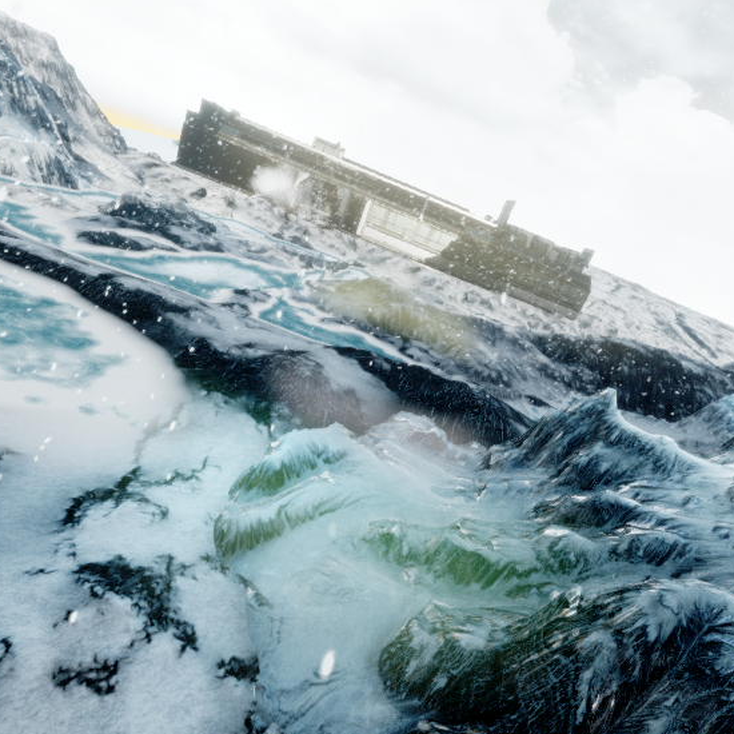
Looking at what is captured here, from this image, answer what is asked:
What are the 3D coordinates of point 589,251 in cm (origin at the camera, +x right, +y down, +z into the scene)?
(2340, -1217, 4344)

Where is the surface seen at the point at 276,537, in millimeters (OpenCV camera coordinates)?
(-1214, 2316, 5955)

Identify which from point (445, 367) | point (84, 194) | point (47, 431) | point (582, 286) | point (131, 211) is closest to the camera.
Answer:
point (47, 431)

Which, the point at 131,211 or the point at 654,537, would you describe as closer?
the point at 654,537

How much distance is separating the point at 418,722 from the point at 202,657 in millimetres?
2209

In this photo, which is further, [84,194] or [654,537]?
[84,194]

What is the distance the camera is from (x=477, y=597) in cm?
478

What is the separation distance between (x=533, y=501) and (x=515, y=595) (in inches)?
70.1

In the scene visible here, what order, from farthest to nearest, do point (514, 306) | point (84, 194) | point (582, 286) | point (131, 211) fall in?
point (582, 286), point (514, 306), point (84, 194), point (131, 211)

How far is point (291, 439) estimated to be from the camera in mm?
7265

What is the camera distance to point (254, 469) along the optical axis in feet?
22.2

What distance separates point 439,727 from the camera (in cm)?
357

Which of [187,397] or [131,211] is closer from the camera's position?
[187,397]

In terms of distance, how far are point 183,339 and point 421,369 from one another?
6.20m

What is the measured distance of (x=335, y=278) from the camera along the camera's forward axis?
21.9 meters

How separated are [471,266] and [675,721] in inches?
1255

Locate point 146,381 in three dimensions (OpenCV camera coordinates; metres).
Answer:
(-4.47, 0.27, 8.96)

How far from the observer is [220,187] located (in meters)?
28.8

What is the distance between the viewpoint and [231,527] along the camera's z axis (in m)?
5.76

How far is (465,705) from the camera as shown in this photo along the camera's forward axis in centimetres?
362

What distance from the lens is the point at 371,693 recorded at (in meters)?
4.21

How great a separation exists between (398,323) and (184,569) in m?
12.6

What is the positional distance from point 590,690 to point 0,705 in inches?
179
